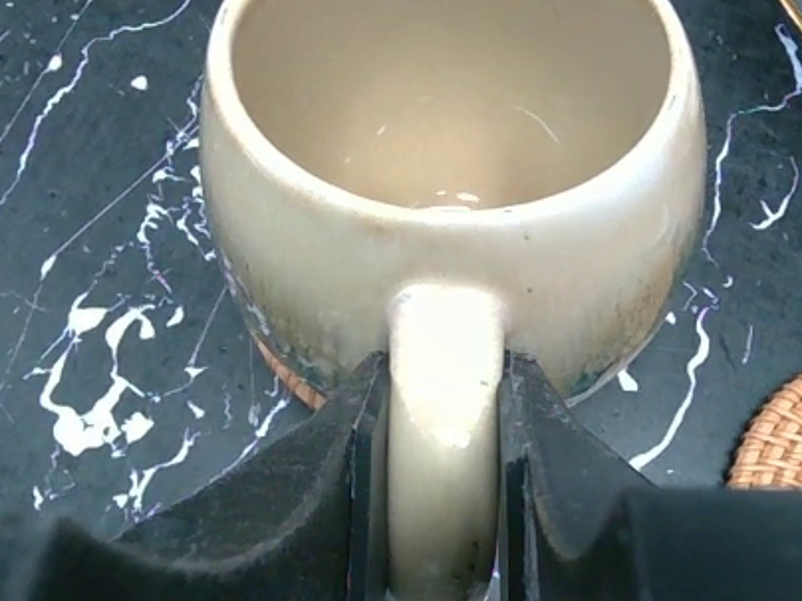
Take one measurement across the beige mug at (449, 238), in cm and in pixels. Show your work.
True span: about 9.0 cm
Endpoints: (259, 337), (701, 107)
Span in the image = sqrt((701 - 259)^2 + (337 - 107)^2) = 498 px
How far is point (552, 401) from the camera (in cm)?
11.3
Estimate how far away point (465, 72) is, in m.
0.194
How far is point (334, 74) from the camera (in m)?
0.184
